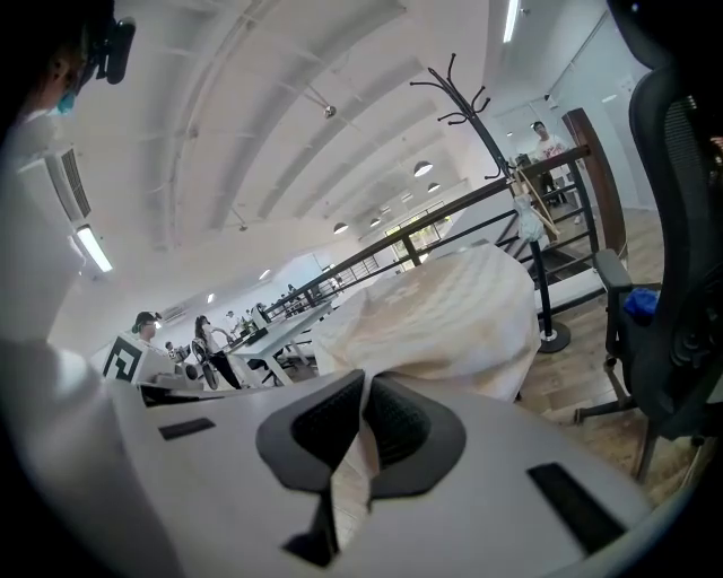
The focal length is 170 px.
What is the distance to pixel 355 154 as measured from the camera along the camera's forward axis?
12.486 ft

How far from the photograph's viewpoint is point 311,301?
209.9cm

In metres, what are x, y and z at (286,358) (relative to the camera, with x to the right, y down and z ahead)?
(-1.397, 1.255, 2.761)

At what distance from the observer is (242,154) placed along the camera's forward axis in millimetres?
2222

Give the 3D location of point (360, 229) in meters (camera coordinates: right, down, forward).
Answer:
(-0.157, -2.198, 6.275)

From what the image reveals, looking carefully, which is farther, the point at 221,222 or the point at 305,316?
the point at 221,222

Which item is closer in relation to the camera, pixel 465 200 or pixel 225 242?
pixel 465 200

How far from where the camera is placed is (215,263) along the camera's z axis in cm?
350.9

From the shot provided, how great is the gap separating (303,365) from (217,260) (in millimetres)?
3585

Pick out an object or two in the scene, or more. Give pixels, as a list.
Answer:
- coat stand [484,133]
- tablecloth [451,312]

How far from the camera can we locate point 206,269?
10.947 feet

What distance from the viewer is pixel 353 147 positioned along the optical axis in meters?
3.539

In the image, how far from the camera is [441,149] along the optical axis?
4.315 metres

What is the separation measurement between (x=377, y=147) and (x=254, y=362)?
17.887ft

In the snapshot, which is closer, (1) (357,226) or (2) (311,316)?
(2) (311,316)

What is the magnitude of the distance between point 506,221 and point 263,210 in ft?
17.661

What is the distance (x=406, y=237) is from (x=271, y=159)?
3.528 meters

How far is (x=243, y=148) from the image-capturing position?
2.136m
